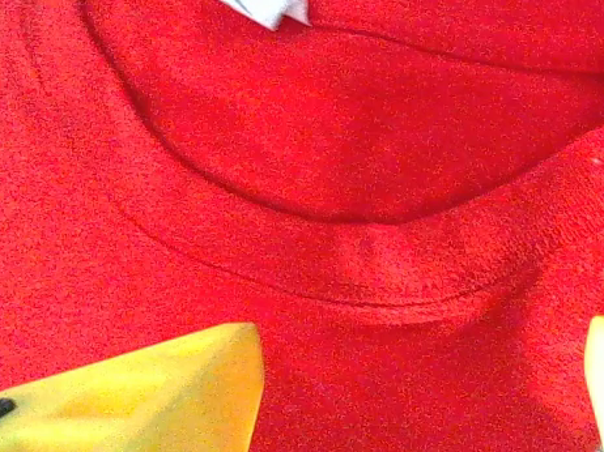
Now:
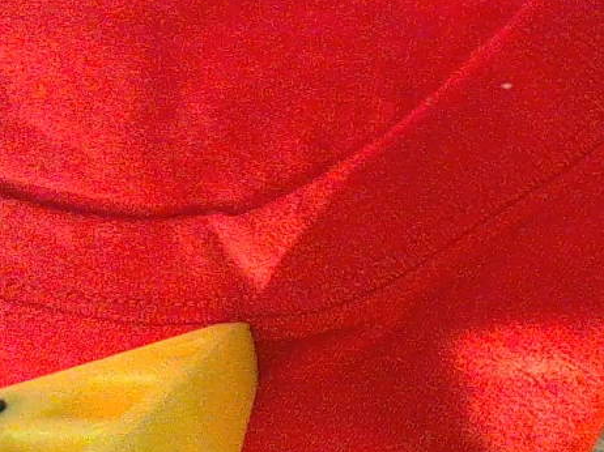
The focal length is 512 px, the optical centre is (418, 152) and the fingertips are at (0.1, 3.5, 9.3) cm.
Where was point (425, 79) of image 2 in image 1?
[544, 148]
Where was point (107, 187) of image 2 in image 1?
[306, 194]
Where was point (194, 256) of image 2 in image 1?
[350, 252]
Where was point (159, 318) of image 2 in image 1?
[316, 292]
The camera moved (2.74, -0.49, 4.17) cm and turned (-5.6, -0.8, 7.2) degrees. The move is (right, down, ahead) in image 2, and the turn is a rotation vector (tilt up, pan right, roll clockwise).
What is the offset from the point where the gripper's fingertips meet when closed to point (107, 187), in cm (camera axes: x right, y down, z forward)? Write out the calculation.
In image 1: (306, 194)
Lens distortion: small
Without the rotation = (306, 194) rotated by (5.6, 0.8, -7.2) degrees = (317, 157)
Disparity in x = 317 - 107 = 210 px
Pixels from centre = 317 - 418 = -101 px
Depth = (focal length · move right - pixels from centre · move ahead) / disparity = (512 · 2.74 - (-101) · 4.17) / 210 = (1402.88 - (-421.17)) / 210 = 1824.05 / 210 = 8.7 cm
Right of the camera = (x - centre x) · depth / focal length = (107 - 418) · 8.7 / 512 = -5.3 cm
Down from the camera = (y - centre y) · depth / focal length = (187 - 152) · 8.7 / 512 = 0.6 cm
From the fingertips = (right, down, depth) - fingertips = (-5.3, 0.6, 8.7) - (0.1, 3.5, 9.3) = (-5.4, -2.9, -0.6) cm
Is that point where the fingertips would close? no
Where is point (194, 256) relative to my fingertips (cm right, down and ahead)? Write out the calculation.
In image 1: (350, 252)
Lens distortion: small
Without the rotation = (350, 252) rotated by (5.6, 0.8, -7.2) degrees = (368, 208)
Disparity in x = 368 - 194 = 174 px
Pixels from centre = 368 - 418 = -50 px
Depth = (focal length · move right - pixels from centre · move ahead) / disparity = (512 · 2.74 - (-50) · 4.17) / 174 = (1402.88 - (-208.5)) / 174 = 1611.38 / 174 = 9.3 cm
Right of the camera = (x - centre x) · depth / focal length = (194 - 418) · 9.3 / 512 = -4.1 cm
Down from the camera = (y - centre y) · depth / focal length = (256 - 152) · 9.3 / 512 = 1.9 cm
From the fingertips = (right, down, depth) - fingertips = (-4.1, 1.9, 9.3) - (0.1, 3.5, 9.3) = (-4.2, -1.6, 0.0) cm
Is that point where the fingertips would close? maybe
